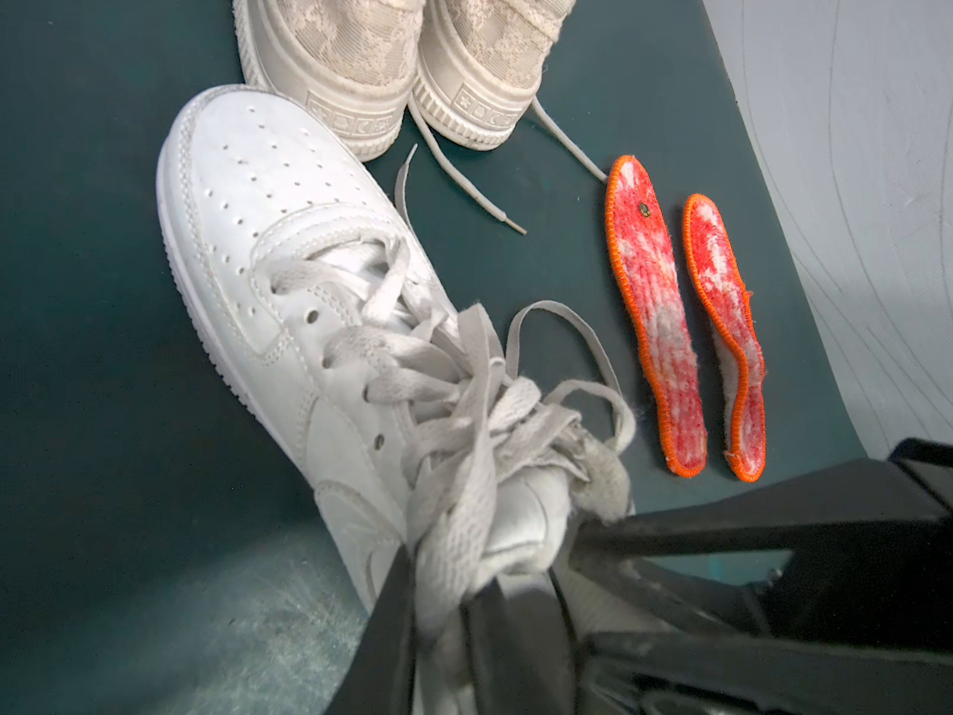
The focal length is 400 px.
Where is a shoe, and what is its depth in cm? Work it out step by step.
Position in the image: (329, 53)
Endpoints: (245, 80), (413, 80)
Span in pixels = 413 - 245 = 168 px
Actual span ≈ 7.6 cm
Depth = focal length · actual span / span in pixels = 400 · 7.6 / 168 = 18.1 cm
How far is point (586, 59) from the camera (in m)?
0.341
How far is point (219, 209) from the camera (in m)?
0.135
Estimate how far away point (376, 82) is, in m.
0.178
